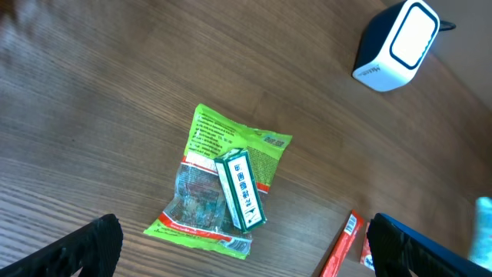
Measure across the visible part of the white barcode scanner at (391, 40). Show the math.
Actual size: about 10.1 cm
Edges: (367, 28), (423, 58)
Apparent size = sqrt((423 - 367)^2 + (58 - 28)^2) = 64 px
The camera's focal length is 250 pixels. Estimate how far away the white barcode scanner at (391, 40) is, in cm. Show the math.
Depth = focal length * actual size / apparent size = 250 * 10.1 / 64 = 39.5 cm
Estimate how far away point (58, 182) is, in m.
0.254
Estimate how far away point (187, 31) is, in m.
0.311
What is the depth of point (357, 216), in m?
0.434
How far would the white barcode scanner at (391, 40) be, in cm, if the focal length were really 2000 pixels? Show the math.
Depth = focal length * actual size / apparent size = 2000 * 10.1 / 64 = 315.6 cm
